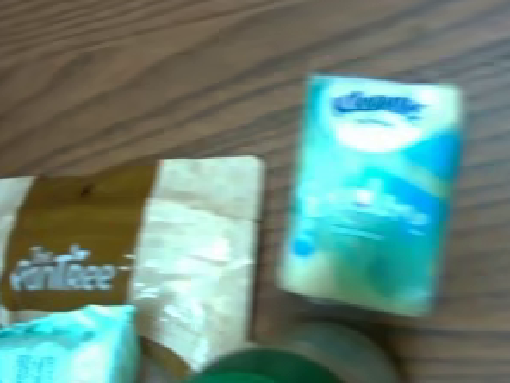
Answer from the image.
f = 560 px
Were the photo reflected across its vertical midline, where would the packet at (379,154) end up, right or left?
Left.
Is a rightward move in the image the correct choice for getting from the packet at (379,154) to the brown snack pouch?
No.
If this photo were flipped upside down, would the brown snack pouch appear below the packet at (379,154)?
No.
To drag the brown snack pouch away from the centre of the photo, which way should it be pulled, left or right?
Left.
